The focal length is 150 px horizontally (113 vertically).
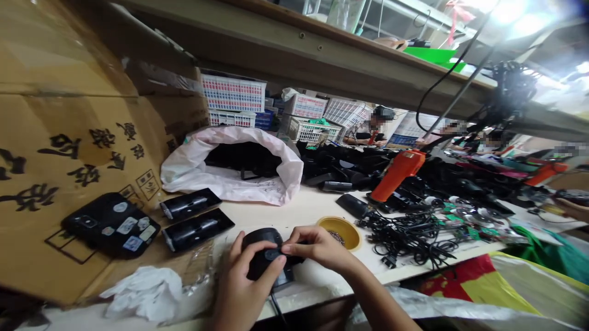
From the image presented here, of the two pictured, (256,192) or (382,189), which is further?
(256,192)

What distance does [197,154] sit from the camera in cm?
39.5

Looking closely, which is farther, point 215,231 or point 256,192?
point 256,192

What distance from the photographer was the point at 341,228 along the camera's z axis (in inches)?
14.68

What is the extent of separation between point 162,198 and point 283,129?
2.680 m

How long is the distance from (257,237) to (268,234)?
0.068ft

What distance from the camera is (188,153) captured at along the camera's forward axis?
37.6 centimetres

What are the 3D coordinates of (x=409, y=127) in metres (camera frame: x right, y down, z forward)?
(1.959, -0.802, 2.440)

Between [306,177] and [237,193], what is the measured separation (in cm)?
29.2

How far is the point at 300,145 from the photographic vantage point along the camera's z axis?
998 mm

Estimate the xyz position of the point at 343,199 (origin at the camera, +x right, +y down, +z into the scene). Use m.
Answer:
(0.178, 0.171, 0.519)

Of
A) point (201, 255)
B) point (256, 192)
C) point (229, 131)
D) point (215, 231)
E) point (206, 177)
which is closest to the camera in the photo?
point (201, 255)

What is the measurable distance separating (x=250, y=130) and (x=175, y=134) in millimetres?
260

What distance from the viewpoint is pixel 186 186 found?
408 mm

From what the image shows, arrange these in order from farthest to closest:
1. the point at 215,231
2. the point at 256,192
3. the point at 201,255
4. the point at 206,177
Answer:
the point at 256,192 → the point at 206,177 → the point at 215,231 → the point at 201,255

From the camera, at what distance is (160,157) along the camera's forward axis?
0.382m

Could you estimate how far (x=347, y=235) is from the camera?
36.4 cm

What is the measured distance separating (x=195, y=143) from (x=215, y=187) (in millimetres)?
182

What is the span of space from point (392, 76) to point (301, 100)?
2322 mm

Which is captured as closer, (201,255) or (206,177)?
(201,255)

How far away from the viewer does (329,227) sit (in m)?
0.386

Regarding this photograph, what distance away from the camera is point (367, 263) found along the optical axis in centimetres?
33.1

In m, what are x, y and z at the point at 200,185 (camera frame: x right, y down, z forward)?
(-0.275, 0.084, 0.428)
